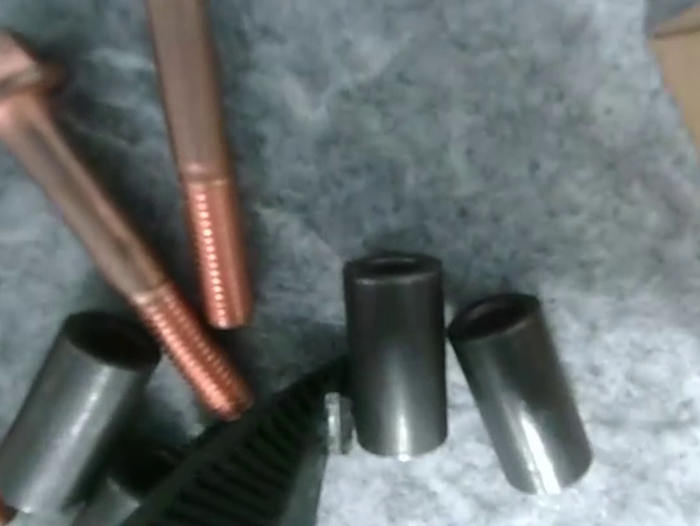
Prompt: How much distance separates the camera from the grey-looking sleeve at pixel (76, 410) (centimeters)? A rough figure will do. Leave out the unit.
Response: 10

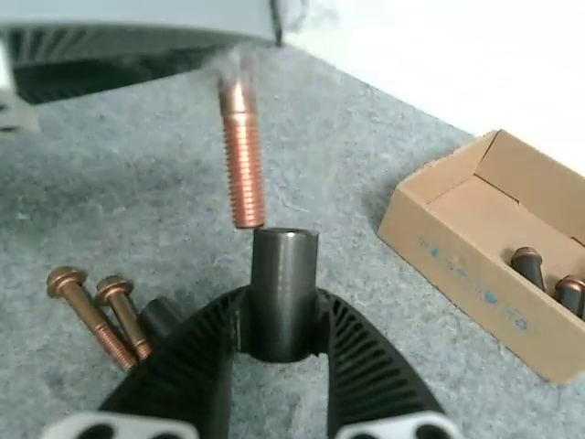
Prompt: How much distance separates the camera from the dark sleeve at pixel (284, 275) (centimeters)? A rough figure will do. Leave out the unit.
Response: 11

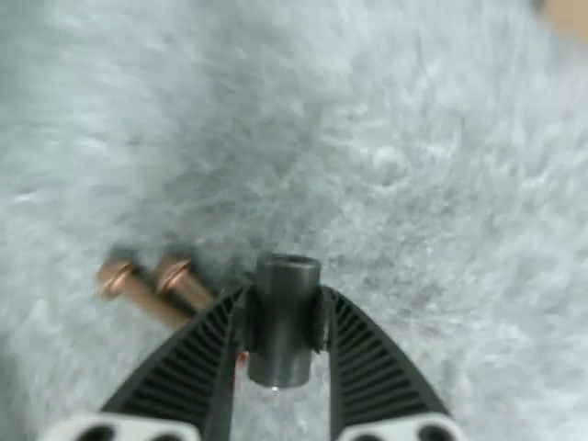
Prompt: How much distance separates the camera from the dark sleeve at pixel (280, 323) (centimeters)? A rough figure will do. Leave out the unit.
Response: 12

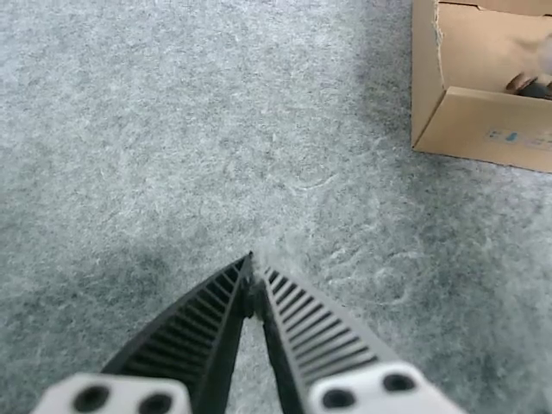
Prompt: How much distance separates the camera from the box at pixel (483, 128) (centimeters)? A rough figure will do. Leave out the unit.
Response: 21

